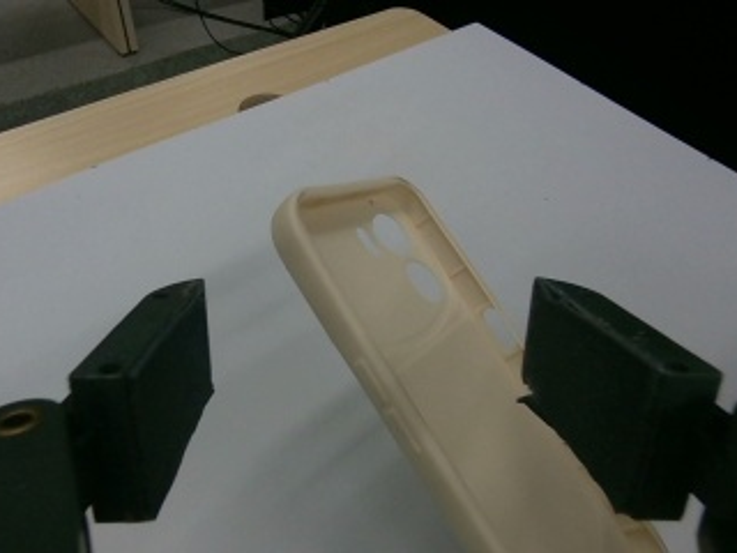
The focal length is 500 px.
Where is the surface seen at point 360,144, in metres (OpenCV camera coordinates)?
(-0.007, -0.099, 0.374)

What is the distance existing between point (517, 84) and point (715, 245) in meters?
0.203

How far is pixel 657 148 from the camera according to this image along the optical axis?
41.6 centimetres

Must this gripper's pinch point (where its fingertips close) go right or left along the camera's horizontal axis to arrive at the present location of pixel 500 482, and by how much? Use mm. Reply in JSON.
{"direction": "right", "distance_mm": 41}

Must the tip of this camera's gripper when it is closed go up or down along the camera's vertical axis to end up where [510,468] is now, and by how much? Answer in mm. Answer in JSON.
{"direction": "down", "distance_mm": 55}

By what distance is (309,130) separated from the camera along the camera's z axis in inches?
14.78

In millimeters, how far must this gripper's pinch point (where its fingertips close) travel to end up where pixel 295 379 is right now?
151

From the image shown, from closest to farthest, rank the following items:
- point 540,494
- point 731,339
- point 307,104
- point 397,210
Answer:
1. point 540,494
2. point 397,210
3. point 731,339
4. point 307,104

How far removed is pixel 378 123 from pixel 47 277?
25.7 centimetres

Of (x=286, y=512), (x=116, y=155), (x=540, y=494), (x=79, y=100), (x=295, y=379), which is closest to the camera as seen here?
(x=540, y=494)

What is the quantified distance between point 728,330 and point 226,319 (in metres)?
0.298

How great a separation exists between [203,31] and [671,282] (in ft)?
5.819

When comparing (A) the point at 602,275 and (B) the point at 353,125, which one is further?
(B) the point at 353,125

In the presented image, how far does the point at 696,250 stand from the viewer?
0.355m

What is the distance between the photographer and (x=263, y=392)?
0.245 meters

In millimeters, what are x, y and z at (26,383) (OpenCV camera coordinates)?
(-165, 52, 227)

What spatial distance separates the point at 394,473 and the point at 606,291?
0.595ft

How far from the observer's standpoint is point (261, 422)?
0.236 m

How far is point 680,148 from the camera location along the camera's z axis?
419 mm

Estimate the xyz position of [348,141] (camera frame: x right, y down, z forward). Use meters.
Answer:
(-0.015, -0.101, 0.374)

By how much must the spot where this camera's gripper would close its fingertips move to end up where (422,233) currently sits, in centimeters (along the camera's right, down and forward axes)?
(2.0, -2.4, 8.4)

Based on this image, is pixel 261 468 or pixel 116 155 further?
pixel 116 155

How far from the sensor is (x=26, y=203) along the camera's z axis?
0.293 metres

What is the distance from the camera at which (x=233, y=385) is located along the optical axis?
24.5 centimetres

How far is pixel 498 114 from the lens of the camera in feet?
1.381

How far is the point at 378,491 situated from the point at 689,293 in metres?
0.240
